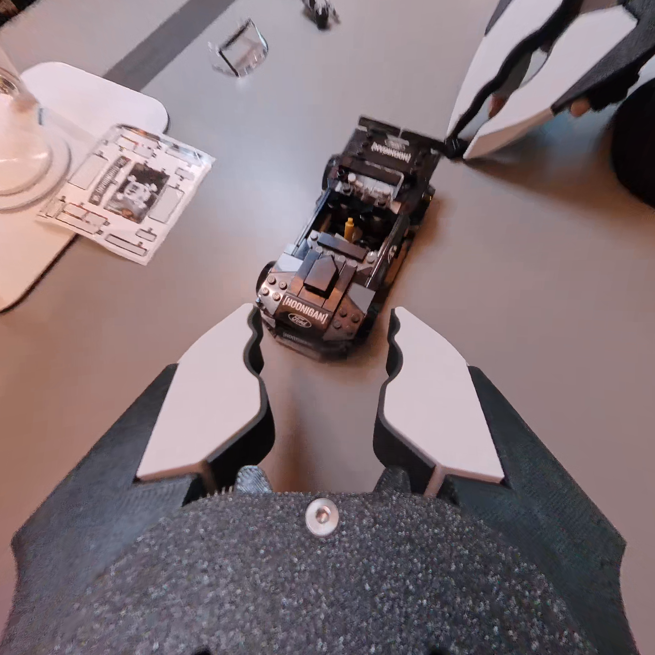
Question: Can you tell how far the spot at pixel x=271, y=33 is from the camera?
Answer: Estimated at 27.3 cm.

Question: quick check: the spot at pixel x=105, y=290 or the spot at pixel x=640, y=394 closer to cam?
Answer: It looks like the spot at pixel x=640, y=394 is nearer.

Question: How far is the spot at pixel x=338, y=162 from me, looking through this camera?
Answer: Around 18.5 cm.

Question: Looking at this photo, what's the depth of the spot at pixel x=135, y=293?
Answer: Around 20.2 cm.

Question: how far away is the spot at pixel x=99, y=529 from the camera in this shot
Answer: Looks like 5.0 cm.

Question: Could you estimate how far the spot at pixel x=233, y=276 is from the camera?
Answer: Roughly 20.3 cm from the viewpoint.

